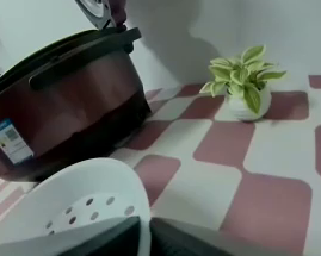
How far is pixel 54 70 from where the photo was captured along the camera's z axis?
20.3 cm

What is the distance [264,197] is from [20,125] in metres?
0.297

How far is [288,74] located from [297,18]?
0.103 metres

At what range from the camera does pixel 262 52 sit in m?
0.202

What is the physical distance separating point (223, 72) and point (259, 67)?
45mm

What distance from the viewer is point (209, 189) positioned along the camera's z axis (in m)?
0.175

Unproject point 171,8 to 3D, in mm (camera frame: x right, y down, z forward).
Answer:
(26, -262, 356)

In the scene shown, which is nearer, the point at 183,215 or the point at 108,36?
the point at 183,215

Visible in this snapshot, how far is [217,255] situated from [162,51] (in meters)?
0.452

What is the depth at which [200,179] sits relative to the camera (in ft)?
0.627

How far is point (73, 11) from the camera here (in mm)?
530

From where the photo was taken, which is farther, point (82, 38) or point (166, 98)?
point (166, 98)

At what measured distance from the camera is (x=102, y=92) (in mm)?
255

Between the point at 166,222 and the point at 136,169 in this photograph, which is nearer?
the point at 166,222

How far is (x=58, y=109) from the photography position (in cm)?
22.4

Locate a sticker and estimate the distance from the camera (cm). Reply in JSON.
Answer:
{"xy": [8, 140], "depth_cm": 20.9}

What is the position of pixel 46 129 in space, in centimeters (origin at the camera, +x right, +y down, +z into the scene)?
(-15.7, 0.1, 22.4)

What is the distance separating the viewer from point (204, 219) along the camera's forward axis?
0.150 metres
